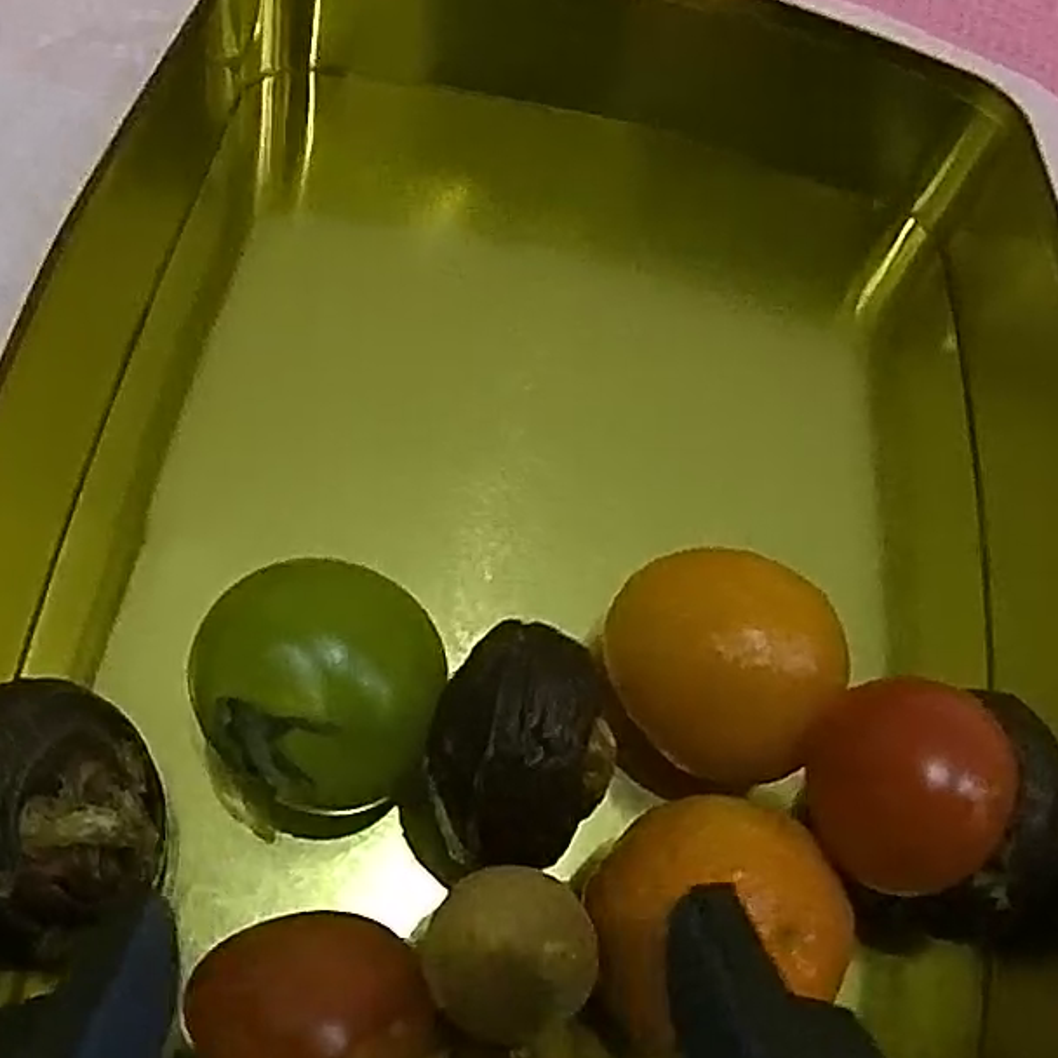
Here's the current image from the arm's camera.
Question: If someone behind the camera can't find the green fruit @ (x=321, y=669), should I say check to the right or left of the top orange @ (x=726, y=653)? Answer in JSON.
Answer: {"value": "left"}

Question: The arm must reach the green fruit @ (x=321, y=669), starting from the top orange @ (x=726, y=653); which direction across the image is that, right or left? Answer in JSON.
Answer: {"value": "left"}

